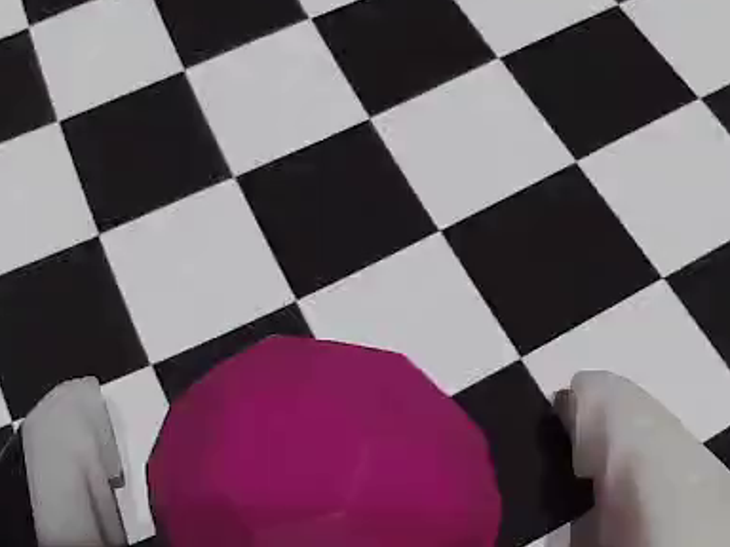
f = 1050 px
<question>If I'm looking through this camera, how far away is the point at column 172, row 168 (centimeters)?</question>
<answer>It's about 13.7 cm away.</answer>
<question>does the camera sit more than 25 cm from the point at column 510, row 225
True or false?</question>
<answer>false</answer>
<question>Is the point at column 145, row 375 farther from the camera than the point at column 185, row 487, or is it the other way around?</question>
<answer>The point at column 145, row 375 is the farther one.</answer>
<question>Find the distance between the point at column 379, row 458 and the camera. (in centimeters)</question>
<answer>The depth is 8.6 cm.</answer>
